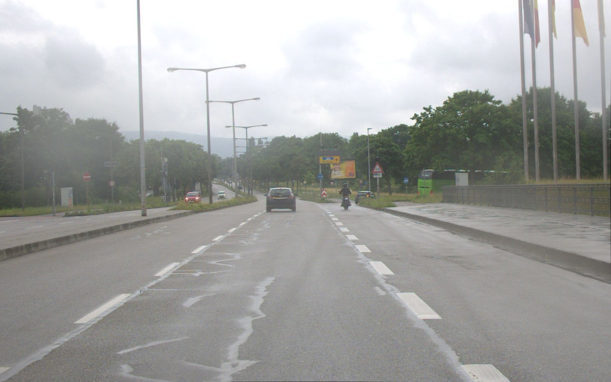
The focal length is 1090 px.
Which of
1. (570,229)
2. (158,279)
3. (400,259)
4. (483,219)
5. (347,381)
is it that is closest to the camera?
(347,381)

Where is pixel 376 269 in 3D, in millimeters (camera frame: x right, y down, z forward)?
(1217, 1355, 18072)

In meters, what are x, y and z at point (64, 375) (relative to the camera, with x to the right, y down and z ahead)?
(-1.80, 1.41, 8.21)

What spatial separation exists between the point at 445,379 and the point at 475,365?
2.31 ft

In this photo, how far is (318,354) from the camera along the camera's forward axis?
8.87m

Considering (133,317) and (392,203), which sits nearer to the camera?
(133,317)

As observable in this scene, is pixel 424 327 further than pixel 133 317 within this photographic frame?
No

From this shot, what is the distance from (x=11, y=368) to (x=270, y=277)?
848 cm

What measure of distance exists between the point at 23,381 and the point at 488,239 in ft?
66.5

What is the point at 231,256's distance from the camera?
70.7ft

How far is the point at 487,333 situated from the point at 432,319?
1219mm

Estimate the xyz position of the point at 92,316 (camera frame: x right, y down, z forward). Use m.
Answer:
(-2.33, 1.42, 12.02)

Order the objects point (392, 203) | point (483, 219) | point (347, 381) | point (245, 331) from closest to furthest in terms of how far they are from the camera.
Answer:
point (347, 381) → point (245, 331) → point (483, 219) → point (392, 203)

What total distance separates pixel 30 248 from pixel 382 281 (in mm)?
9558

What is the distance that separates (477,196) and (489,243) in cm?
3557

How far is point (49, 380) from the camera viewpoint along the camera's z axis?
316 inches

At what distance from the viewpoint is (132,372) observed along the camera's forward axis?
830 centimetres

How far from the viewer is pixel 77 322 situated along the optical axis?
11.3m

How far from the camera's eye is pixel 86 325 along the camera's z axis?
36.3ft

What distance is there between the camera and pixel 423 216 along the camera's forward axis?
45.7m

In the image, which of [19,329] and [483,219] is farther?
[483,219]

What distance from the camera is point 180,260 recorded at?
66.8ft

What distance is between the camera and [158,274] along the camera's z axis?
1718cm
